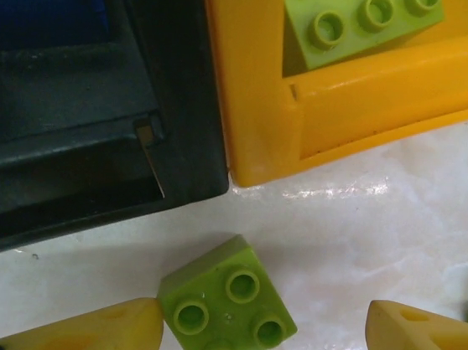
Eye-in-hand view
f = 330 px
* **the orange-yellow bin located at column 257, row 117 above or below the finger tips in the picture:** above
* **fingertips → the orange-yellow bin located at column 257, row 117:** 2.3 inches
